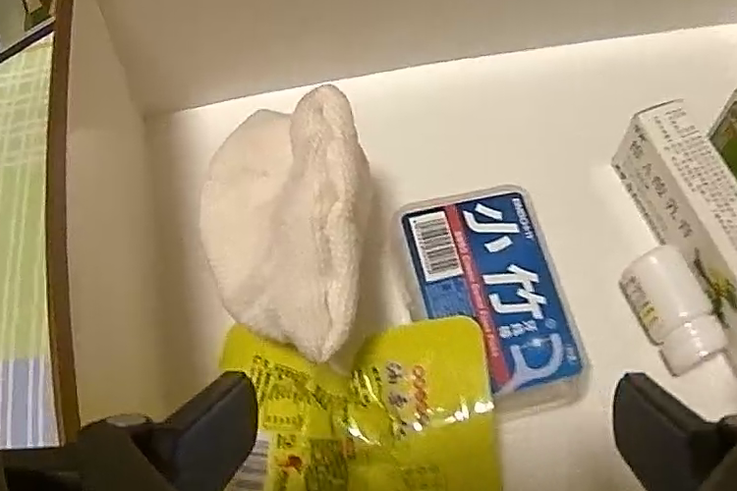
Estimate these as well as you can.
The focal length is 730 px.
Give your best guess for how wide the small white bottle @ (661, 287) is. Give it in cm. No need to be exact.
3cm
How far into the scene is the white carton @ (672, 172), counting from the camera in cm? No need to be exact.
28cm
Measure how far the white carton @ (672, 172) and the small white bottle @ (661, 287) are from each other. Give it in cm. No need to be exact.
5cm
